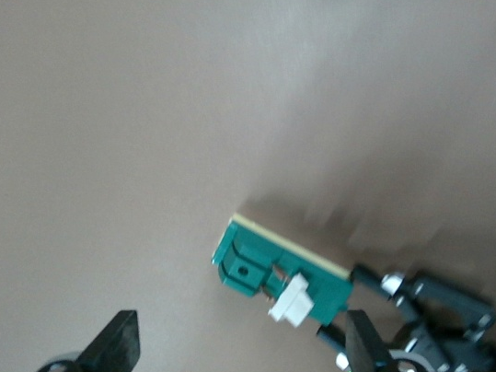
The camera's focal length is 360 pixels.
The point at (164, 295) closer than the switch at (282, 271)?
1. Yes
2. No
2
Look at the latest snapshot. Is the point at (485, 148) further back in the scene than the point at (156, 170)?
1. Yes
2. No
2
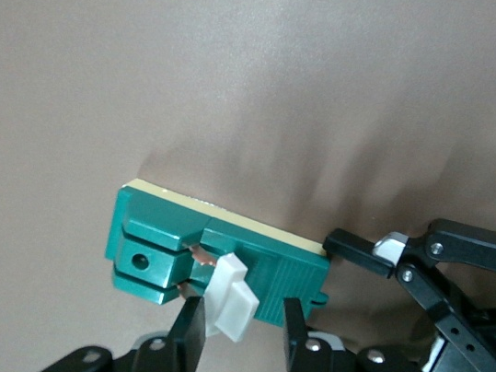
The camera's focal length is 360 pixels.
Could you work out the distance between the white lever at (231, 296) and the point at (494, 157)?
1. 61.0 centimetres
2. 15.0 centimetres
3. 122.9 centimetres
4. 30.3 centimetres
2
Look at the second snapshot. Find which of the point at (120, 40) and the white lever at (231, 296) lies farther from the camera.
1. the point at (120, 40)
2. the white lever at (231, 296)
1
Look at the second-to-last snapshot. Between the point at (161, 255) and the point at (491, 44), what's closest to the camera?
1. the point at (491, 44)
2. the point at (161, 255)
1
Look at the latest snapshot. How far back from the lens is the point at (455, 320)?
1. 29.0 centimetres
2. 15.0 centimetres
2
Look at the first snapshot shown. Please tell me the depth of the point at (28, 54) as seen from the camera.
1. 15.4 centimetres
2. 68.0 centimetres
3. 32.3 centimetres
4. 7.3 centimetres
3
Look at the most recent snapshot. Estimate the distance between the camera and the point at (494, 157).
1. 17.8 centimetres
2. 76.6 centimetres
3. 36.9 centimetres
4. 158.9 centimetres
1
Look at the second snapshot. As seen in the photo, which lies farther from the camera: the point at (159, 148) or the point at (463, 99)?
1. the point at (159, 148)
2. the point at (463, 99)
1
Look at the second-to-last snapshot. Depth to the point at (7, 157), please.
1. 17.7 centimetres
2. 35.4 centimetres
2
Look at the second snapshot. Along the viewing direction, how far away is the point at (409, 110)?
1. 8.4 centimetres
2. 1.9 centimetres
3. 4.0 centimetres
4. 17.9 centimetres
4
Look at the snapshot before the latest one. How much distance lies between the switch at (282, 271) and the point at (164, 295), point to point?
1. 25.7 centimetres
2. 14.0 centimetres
2
